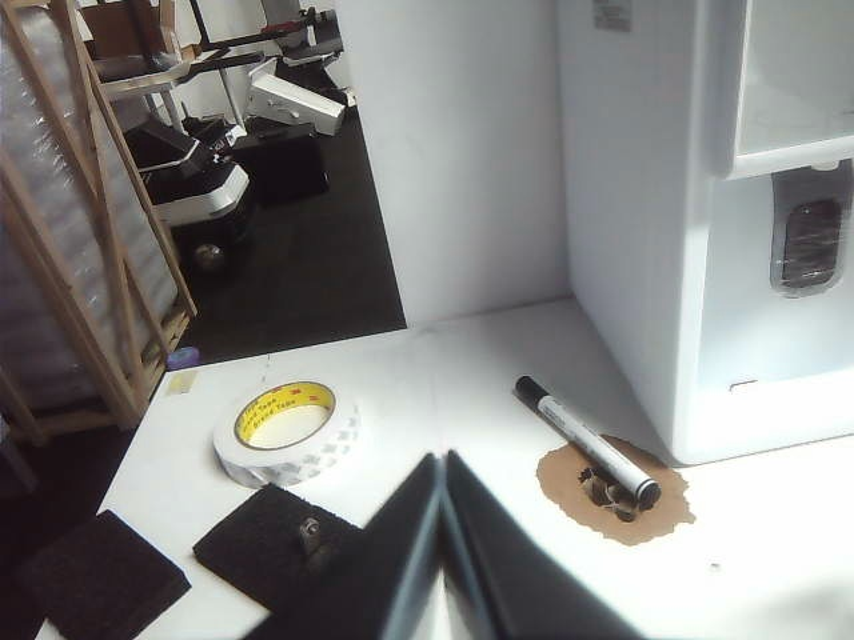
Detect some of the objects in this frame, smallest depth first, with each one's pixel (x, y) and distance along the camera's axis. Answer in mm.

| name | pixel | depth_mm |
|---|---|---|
| white appliance | [709, 144] | 311 |
| black and white marker | [646, 492] | 405 |
| black foam square | [256, 548] | 420 |
| black foam square | [102, 580] | 423 |
| white tape roll | [286, 435] | 519 |
| wooden crate | [124, 383] | 1604 |

